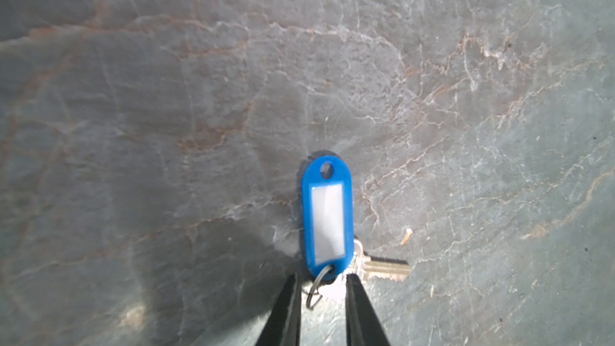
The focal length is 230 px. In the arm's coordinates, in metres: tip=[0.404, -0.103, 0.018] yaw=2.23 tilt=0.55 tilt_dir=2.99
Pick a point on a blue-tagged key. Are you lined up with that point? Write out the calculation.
Blue-tagged key: at (327, 179)
Going straight down, the gripper lands at: (315, 284)
Gap right in the picture ~ 0.006 m
Gap up in the picture ~ 0.042 m
Picture right, in the arm's axes = (cos(yaw), sin(yaw)) = (cos(2.23), sin(2.23)) = (-0.612, 0.790)
Picture up, in the arm's axes = (-sin(yaw), cos(yaw)) = (-0.790, -0.612)
Move = gap right * picture right + gap up * picture up = 0.006 * (-0.612, 0.790) + 0.042 * (-0.790, -0.612) = (-0.037, -0.021) m
Target = tip + move = (0.404, -0.103) + (-0.037, -0.021) = (0.367, -0.124) m
Distance to move = sqrt((-0.037)**2 + (-0.021)**2) = 0.043 m
Lined up (within 0.02 m)? 0.043 >= 0.02, so no
